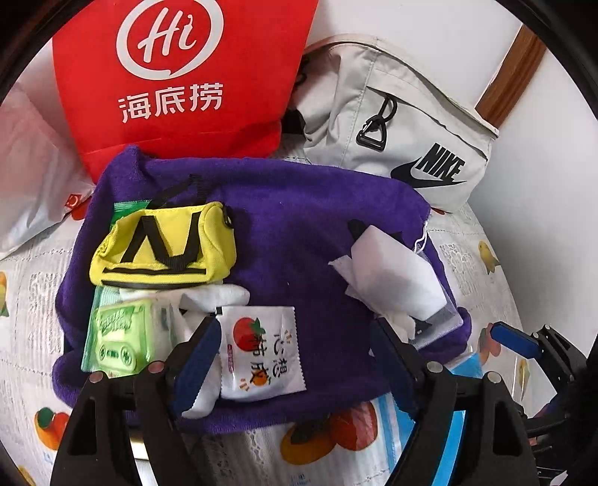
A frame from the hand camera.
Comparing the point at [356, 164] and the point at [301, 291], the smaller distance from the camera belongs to the point at [301, 291].
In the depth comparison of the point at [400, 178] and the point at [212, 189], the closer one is the point at [212, 189].
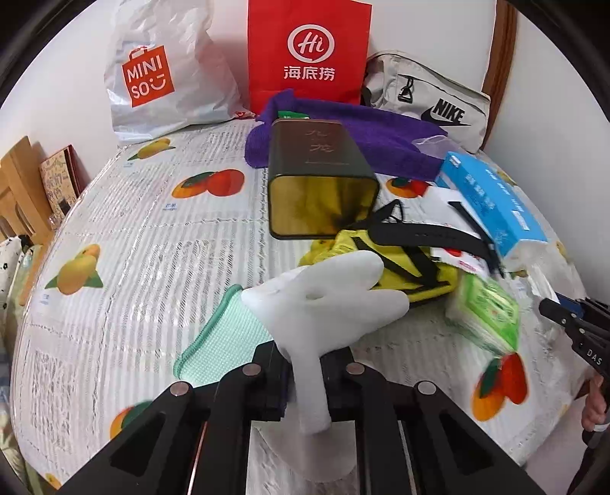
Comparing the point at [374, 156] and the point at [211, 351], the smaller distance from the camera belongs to the point at [211, 351].
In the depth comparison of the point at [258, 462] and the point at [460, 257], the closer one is the point at [258, 462].
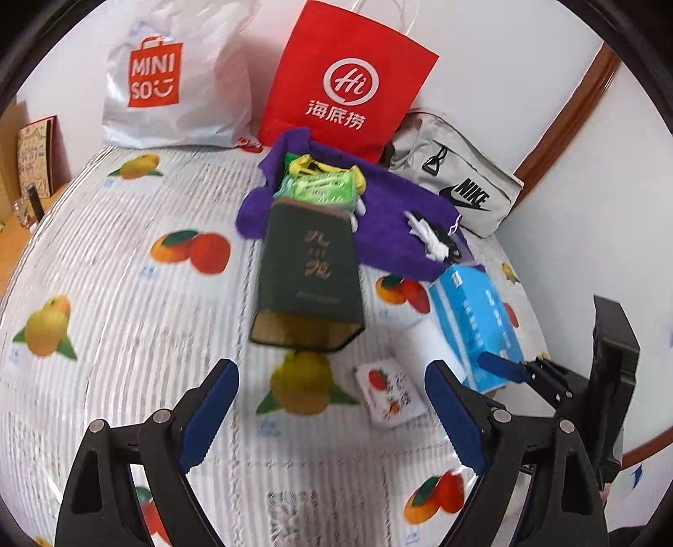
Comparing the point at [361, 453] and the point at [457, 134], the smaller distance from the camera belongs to the point at [361, 453].
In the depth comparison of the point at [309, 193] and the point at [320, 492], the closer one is the point at [320, 492].
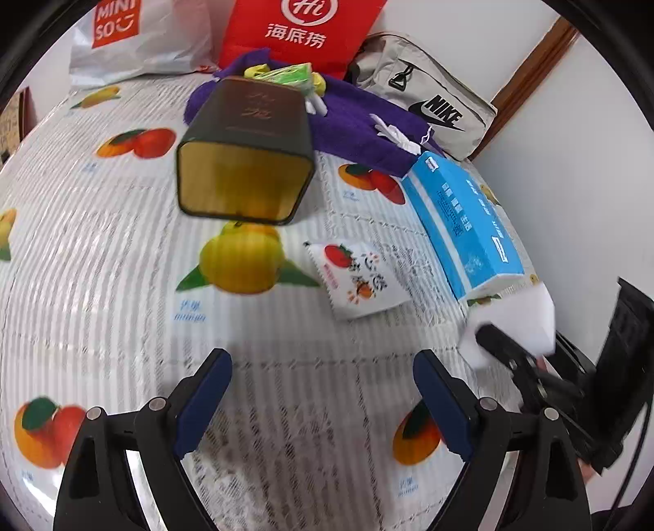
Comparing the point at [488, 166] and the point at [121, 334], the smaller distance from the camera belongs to the point at [121, 334].
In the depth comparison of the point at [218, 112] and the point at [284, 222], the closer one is the point at [218, 112].
